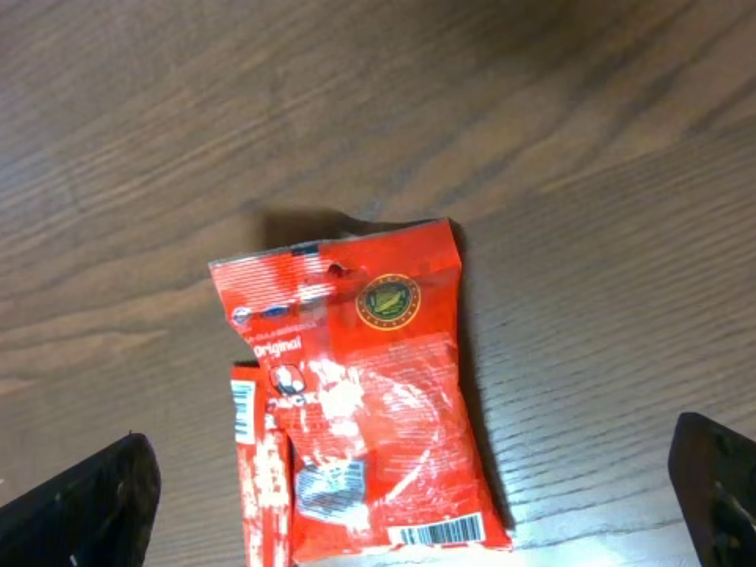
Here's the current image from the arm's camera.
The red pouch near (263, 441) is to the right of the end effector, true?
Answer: No.
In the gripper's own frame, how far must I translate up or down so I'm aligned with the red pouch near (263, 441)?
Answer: Down: 0.118 meters.
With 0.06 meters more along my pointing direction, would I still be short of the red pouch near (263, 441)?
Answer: Yes.
